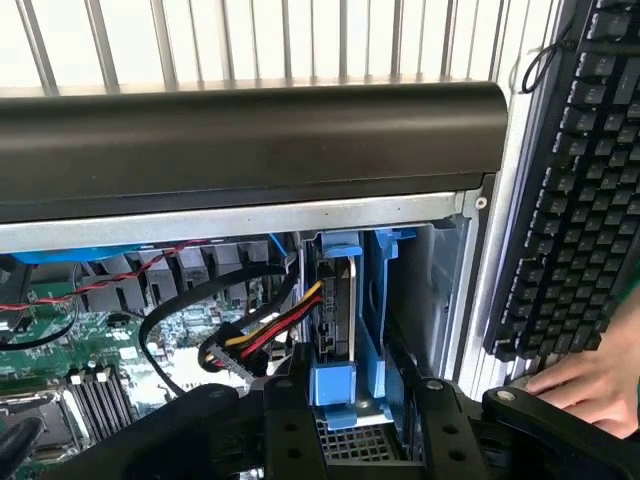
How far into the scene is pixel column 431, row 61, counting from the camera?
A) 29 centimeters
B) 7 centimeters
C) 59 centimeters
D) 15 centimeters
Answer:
A)
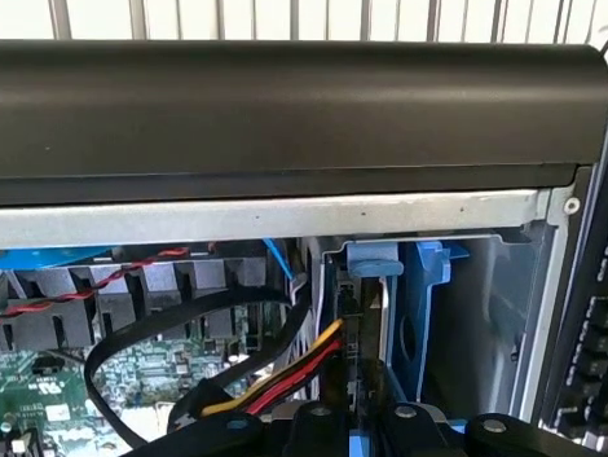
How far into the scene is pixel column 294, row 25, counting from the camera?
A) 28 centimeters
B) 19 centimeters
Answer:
A)
